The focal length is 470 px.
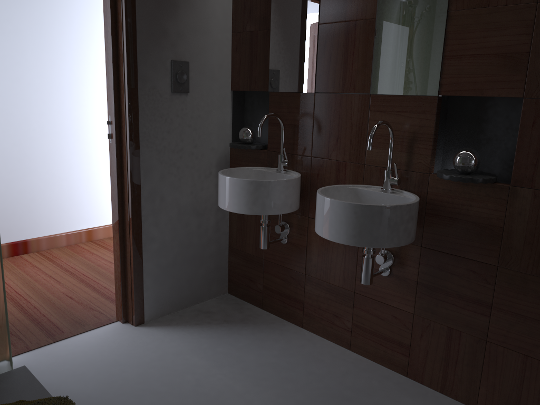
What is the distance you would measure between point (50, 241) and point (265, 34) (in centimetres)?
242

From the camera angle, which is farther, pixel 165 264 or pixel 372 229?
pixel 165 264

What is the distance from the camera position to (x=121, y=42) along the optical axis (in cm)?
224

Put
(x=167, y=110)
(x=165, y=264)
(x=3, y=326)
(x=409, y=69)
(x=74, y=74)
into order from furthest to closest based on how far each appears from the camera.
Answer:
1. (x=74, y=74)
2. (x=165, y=264)
3. (x=167, y=110)
4. (x=409, y=69)
5. (x=3, y=326)

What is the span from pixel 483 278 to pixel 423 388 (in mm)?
600

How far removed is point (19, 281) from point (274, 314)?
67.2 inches

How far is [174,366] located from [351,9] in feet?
5.99

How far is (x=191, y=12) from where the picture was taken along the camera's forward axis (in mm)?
2448

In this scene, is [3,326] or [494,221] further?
[494,221]

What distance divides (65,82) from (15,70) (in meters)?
0.36

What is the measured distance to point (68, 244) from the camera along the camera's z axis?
381cm

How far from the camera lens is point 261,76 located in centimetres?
254

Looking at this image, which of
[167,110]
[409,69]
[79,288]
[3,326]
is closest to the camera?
[3,326]

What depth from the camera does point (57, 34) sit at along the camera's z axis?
3481mm

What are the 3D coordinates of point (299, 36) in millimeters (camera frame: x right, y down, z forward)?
(145, -826, 2322)

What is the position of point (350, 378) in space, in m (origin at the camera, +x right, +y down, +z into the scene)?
(0.37, 0.81, 2.14)

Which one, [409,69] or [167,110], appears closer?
[409,69]

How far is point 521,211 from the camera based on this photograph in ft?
5.65

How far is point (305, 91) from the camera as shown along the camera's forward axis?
234 cm

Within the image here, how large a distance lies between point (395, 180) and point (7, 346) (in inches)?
60.2

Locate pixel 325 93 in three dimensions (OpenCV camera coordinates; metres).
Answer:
(0.27, -0.53, 2.27)

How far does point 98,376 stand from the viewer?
6.87 ft

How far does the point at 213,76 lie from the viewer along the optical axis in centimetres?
262
